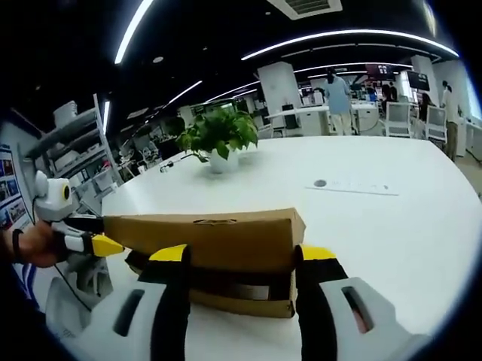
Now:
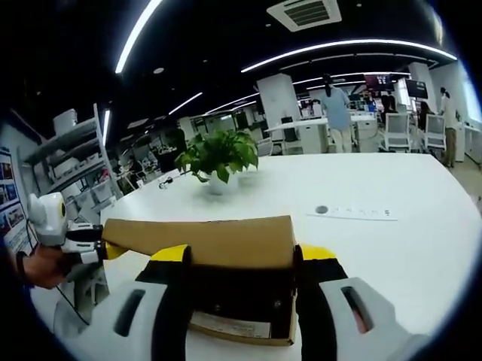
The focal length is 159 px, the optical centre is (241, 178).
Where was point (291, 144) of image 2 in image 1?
[291, 131]
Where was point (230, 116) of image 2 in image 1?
[231, 105]
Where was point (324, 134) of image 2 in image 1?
[325, 122]
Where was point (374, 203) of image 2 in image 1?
[373, 179]
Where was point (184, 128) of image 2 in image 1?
[184, 116]
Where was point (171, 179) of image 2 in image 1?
[172, 163]
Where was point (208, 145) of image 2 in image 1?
[209, 123]
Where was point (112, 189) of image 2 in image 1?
[113, 178]
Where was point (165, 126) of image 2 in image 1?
[165, 115]
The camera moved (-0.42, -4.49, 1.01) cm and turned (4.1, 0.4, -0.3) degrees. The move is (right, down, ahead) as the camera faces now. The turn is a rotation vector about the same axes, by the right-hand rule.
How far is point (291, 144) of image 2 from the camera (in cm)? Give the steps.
Same point in image 1: (291, 131)
Lens distortion: small
Without the rotation = (291, 131) rotated by (-4.1, -0.4, 0.3) degrees = (289, 143)
Parallax in x = 289 - 291 = -2 px, too small to triangulate
Depth by eye ≈ 411.1 cm
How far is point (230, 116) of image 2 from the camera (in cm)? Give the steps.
Same point in image 1: (231, 105)
Lens distortion: too large to triangulate
Depth by eye ≈ 541.8 cm
